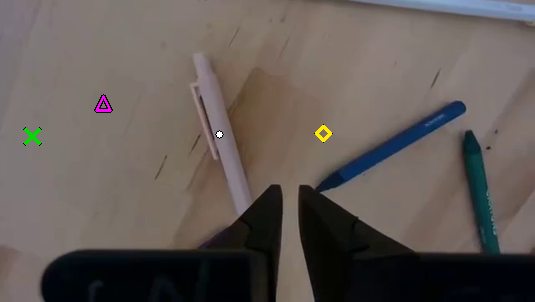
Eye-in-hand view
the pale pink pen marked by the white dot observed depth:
13.3 cm.
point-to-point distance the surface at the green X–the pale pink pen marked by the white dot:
8.6 cm.
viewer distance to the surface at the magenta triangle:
12.4 cm.
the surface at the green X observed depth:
12.4 cm.
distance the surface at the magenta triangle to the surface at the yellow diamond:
10.7 cm.
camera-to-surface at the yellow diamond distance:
14.1 cm.
